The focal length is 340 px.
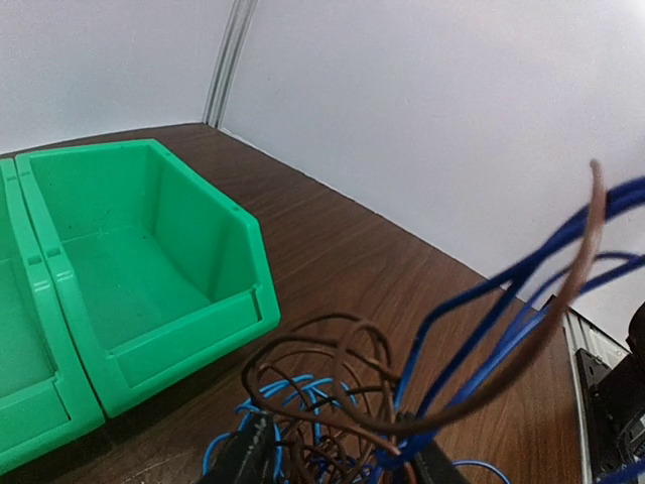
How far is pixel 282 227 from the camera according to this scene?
36.3cm

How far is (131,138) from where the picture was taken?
1.416 ft

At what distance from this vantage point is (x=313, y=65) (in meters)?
0.504

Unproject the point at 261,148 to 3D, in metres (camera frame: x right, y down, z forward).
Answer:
(-0.130, -0.194, 0.608)

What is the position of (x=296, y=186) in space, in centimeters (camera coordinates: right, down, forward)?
(-4.8, -9.3, 46.8)

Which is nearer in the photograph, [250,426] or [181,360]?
[250,426]

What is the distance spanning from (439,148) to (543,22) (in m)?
0.246

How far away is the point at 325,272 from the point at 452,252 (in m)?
0.258

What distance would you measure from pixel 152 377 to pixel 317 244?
24.2cm

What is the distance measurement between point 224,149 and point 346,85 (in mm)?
217

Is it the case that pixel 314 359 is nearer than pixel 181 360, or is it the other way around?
pixel 181 360

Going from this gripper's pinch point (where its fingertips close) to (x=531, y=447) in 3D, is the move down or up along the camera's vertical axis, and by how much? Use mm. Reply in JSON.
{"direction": "down", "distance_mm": 104}

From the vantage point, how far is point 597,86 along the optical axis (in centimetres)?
32.2

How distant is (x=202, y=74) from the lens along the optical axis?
544 millimetres

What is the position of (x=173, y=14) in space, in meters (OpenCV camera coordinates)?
(-0.255, -0.384, 0.417)

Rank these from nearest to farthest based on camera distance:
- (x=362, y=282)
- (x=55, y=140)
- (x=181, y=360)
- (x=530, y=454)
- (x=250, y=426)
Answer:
(x=250, y=426) < (x=181, y=360) < (x=530, y=454) < (x=362, y=282) < (x=55, y=140)

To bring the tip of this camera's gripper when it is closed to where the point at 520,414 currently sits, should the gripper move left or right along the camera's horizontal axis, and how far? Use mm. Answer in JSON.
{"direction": "right", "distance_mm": 162}

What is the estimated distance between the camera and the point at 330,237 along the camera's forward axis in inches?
14.98

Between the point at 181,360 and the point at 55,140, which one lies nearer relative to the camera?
the point at 181,360

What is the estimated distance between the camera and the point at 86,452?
118 millimetres

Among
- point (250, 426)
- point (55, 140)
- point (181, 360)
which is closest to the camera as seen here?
point (250, 426)

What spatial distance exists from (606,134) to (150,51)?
0.688 metres

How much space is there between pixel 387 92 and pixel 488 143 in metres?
0.166

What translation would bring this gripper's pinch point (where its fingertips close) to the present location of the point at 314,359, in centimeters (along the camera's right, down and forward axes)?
(-1.2, 2.2, 13.5)

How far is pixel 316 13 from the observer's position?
46.8cm

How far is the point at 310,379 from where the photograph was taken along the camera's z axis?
0.687ft

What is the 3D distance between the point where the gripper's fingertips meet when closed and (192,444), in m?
0.103
